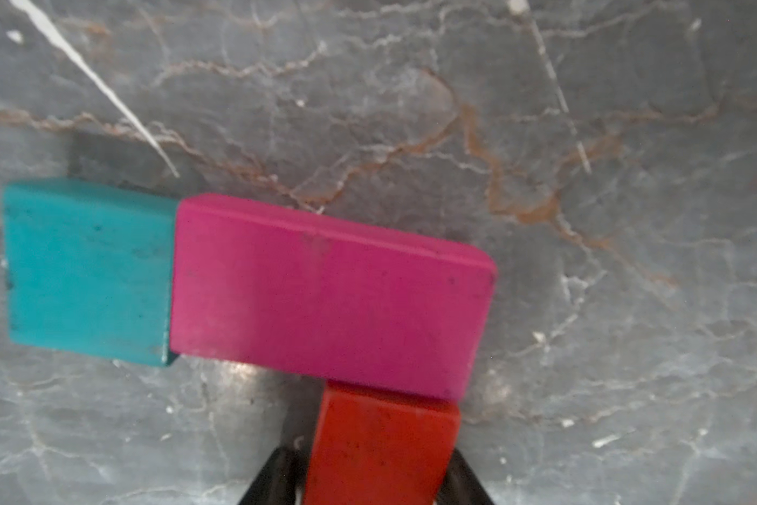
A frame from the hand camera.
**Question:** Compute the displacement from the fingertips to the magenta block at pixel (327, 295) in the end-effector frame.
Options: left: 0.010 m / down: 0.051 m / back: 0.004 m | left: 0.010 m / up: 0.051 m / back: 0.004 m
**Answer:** left: 0.010 m / up: 0.051 m / back: 0.004 m

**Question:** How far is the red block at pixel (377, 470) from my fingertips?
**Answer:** 0.019 m

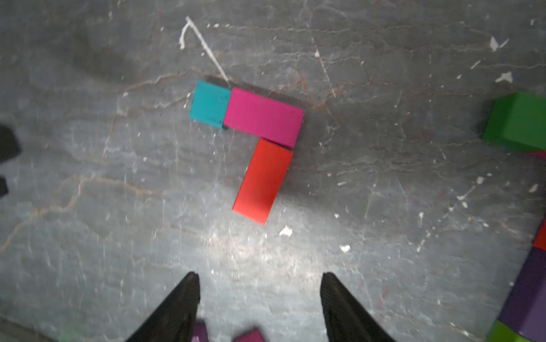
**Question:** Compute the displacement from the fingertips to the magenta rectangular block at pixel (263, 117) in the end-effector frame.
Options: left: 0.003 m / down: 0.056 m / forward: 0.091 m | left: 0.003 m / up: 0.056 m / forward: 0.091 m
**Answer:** left: 0.003 m / up: 0.056 m / forward: 0.091 m

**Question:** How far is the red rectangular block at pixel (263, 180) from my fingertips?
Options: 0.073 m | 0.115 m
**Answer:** 0.073 m

